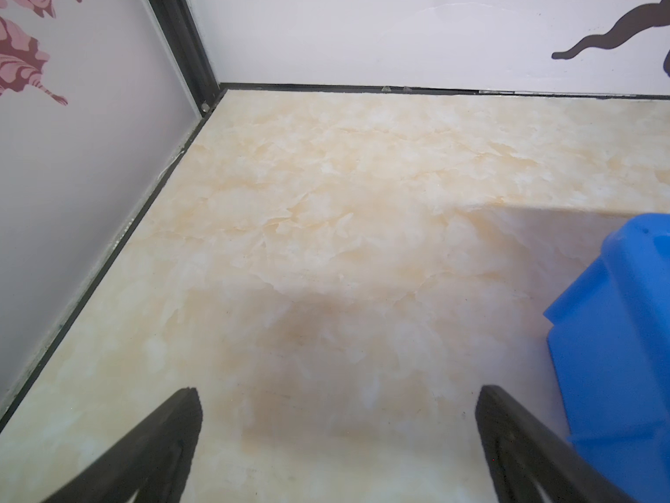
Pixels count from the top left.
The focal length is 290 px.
The range from the camera to the surface at column 161, row 311 is 0.227 metres.
The distance between the lens and the surface at column 519, row 491 is 0.080 metres.
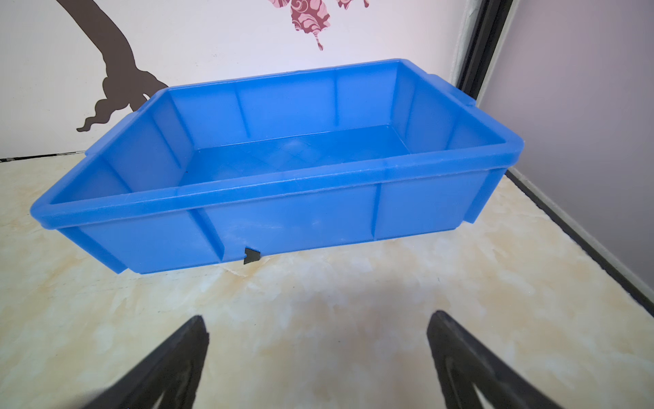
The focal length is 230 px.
The range from the camera to the surface at column 119, row 63 is 0.388 metres.
The distance between the lens and the surface at column 427, row 69 is 0.434 metres.
